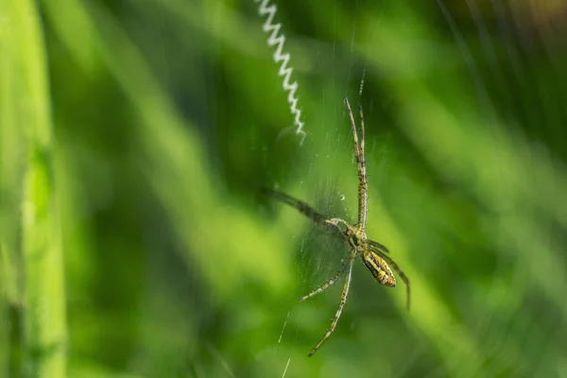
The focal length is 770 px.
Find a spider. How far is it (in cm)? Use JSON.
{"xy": [351, 236], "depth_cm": 10.5}
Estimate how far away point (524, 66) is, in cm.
12.7
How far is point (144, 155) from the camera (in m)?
0.109
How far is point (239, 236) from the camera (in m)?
0.114
